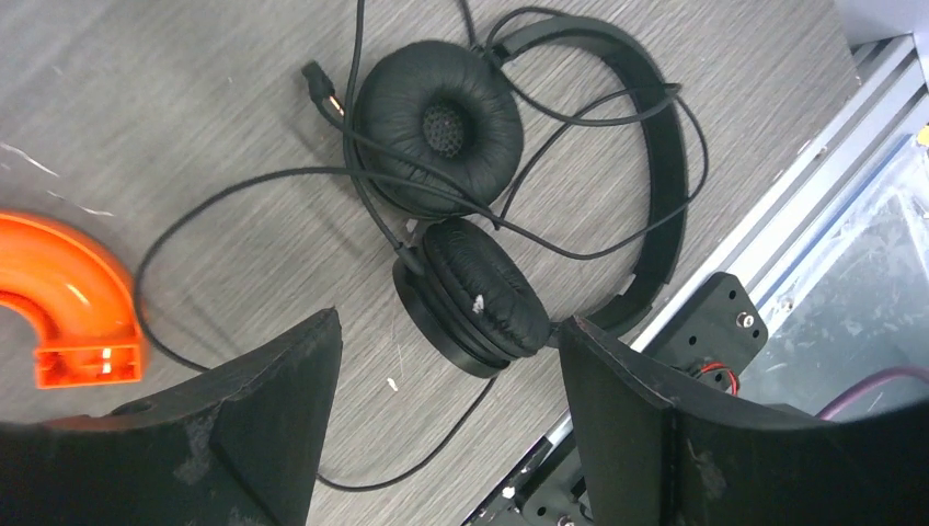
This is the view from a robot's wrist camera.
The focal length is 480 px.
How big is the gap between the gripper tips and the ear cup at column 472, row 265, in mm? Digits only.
34

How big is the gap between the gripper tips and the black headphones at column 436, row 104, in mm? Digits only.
83

